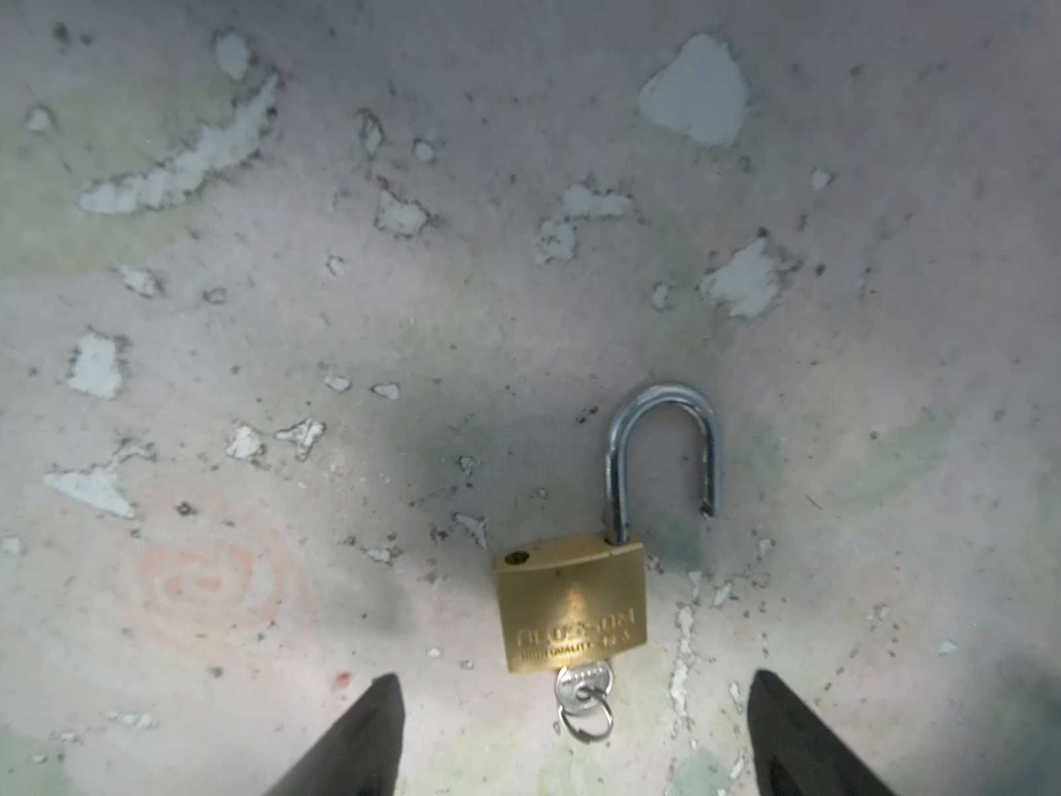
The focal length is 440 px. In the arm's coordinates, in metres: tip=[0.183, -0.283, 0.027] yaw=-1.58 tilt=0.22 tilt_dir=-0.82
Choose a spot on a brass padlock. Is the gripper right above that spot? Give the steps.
Brass padlock: pixel (572, 605)
Where the gripper would land: (558, 650)
Offset right in the image ≈ 0.004 m
Offset up in the image ≈ 0.011 m
Image right, in the arm's axes = (cos(yaw), sin(yaw)) = (cos(-1.58), sin(-1.58)) = (-0.009, -1.000)
Image up, in the arm's axes = (-sin(yaw), cos(yaw)) = (1.000, -0.009)
Move = offset right * image right + offset up * image up = 0.004 * (-0.009, -1.000) + 0.011 * (1.000, -0.009) = (0.011, -0.004) m
Target = tip + move = (0.183, -0.283) + (0.011, -0.004) = (0.194, -0.287) m
Length of the move = sqrt(0.011^2 + (-0.004)^2) = 0.012 m
Lined up (within 0.02 m)? 0.012 < 0.02, so yes
